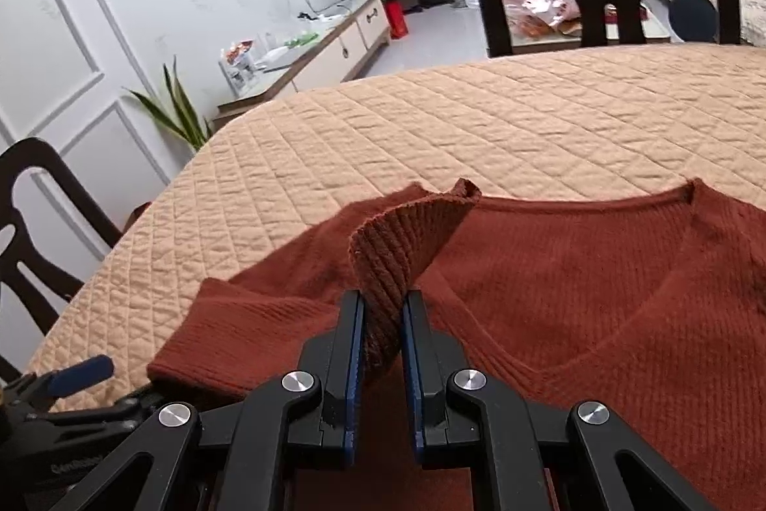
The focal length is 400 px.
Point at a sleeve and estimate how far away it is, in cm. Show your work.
Position in the image: (408, 252)
Edges: (349, 244), (417, 280)
Size in pixels = √((417 - 349)² + (280 - 244)²) = 77 px
Real size ≈ 2.4 cm
Distance from the camera = focal length × real size / size in pixels = 400 × 2.4 / 77 = 12.5 cm
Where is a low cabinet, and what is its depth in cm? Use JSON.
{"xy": [316, 52], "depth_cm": 198.2}
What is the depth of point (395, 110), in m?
0.396
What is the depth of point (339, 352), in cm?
9.0
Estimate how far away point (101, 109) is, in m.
1.244
